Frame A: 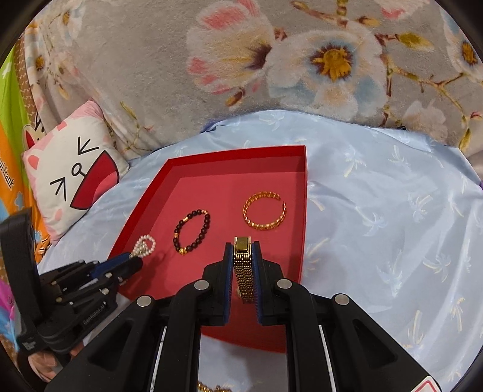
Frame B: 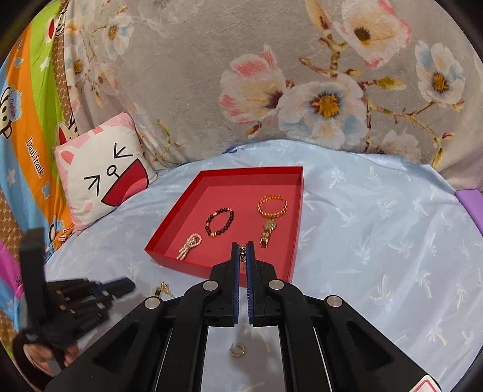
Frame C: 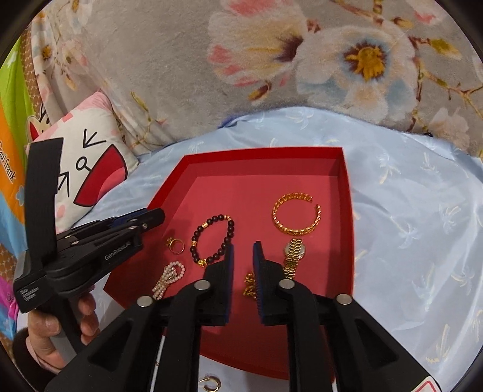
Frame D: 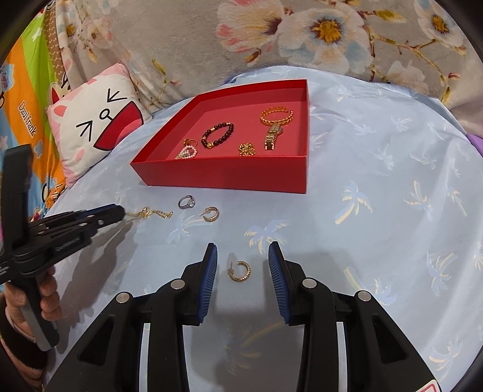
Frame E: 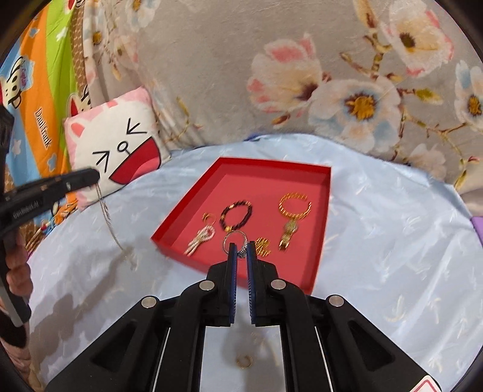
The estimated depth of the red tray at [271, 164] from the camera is 14.5 inches.
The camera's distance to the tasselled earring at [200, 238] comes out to 11.7 inches.
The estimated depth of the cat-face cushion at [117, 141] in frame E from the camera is 17.9 inches.
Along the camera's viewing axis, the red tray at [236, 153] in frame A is 10.9 inches out.
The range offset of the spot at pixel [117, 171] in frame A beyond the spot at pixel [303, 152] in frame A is 8.1 inches.
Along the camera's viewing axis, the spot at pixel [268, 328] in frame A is 6.0 inches out.
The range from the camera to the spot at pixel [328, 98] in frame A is 10.5 inches.
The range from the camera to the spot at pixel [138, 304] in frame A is 2.4 inches.
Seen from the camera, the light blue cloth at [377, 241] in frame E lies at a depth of 9.6 inches.
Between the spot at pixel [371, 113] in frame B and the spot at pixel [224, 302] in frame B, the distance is 17.9 inches.
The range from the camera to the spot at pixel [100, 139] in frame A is 16.4 inches.
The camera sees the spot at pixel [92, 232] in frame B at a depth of 17.4 inches.
